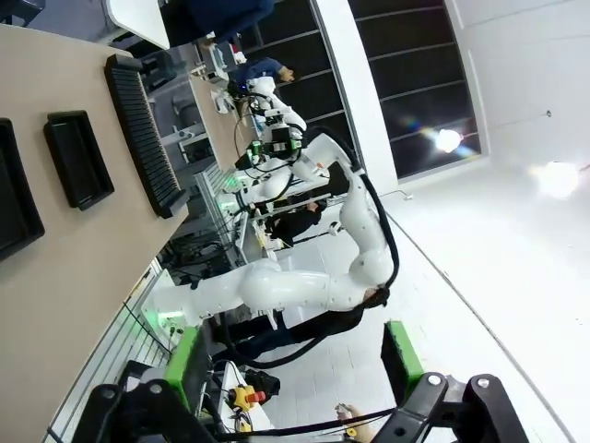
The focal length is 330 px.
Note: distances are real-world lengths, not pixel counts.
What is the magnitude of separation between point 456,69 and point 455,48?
371mm

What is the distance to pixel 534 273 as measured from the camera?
2581 mm

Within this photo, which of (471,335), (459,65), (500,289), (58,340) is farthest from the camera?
(459,65)

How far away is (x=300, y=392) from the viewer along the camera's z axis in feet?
8.339

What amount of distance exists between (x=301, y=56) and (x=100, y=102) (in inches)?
189.43

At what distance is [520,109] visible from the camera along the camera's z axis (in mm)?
3644

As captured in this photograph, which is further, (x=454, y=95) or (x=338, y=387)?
(x=454, y=95)

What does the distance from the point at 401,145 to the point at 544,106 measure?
8.130 ft

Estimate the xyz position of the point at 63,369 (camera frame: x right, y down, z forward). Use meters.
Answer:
(-0.343, 0.211, 0.373)

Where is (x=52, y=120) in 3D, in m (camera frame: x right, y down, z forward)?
(-0.432, -0.187, 0.458)

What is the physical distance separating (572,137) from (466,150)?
2.434m

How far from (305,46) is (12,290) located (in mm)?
5323

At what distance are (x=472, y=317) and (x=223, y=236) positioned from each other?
2.170 m

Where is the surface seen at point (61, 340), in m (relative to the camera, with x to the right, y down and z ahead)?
(-0.354, 0.172, 0.394)

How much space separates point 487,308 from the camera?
2.549 metres

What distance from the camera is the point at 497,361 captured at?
204.1 centimetres

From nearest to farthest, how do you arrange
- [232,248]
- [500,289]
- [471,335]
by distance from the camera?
[232,248]
[471,335]
[500,289]

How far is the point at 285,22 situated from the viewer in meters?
4.585

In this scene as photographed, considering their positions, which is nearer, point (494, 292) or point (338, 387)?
point (338, 387)

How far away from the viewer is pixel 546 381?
66.48 inches

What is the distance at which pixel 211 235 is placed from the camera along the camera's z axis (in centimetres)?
201.8

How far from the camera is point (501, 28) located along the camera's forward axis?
326.1 cm

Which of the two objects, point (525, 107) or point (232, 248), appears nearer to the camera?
point (232, 248)
